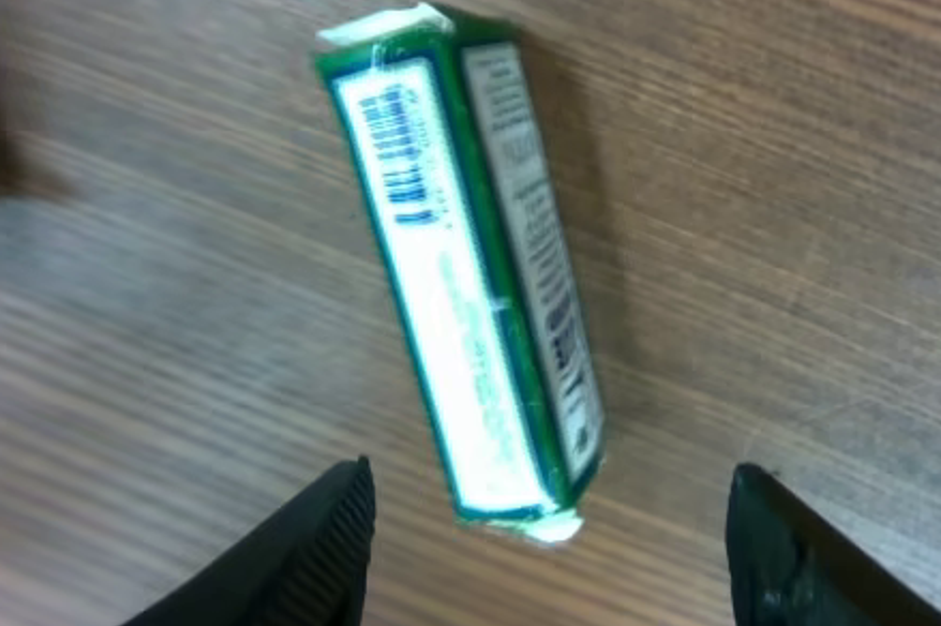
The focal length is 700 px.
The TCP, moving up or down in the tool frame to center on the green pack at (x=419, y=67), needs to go 5 cm up.
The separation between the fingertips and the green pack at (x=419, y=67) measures 7 cm.
